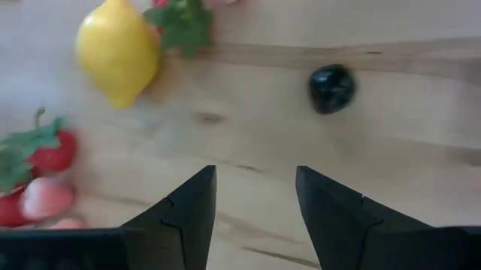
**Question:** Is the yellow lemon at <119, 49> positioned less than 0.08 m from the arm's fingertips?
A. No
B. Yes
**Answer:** A

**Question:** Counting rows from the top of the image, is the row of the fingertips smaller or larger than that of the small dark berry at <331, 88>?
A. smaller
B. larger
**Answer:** B

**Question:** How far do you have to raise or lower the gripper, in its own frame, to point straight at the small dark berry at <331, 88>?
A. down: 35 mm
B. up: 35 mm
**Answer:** B

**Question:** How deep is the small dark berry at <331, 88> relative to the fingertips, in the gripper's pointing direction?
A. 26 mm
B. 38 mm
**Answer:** A

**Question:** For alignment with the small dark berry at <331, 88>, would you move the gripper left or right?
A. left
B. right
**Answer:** B

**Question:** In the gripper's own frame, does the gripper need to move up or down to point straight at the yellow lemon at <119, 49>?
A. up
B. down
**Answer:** A

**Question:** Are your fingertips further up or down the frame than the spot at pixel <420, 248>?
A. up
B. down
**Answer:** A

